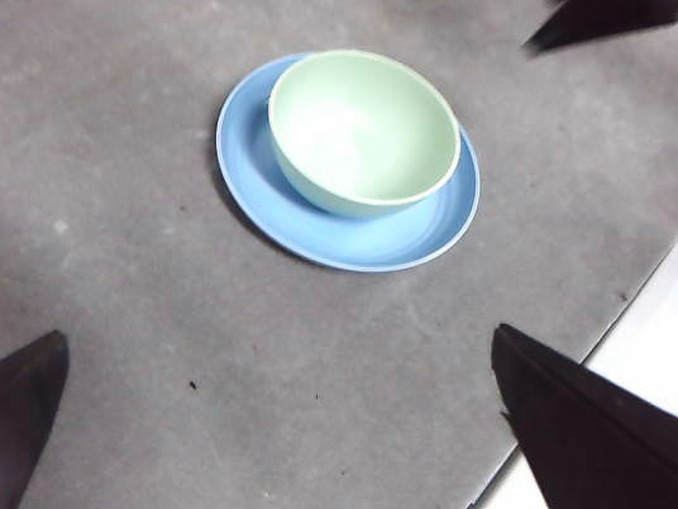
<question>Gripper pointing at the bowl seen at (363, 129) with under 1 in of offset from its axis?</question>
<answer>No</answer>
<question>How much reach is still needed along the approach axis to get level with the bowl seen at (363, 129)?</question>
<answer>Approx. 352 mm</answer>
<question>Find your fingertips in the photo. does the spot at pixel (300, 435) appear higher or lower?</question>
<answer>Lower</answer>
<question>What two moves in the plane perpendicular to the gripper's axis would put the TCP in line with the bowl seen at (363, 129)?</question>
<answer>Right 64 mm, down 34 mm</answer>
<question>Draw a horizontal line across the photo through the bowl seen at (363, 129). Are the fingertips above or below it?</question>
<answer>Below</answer>
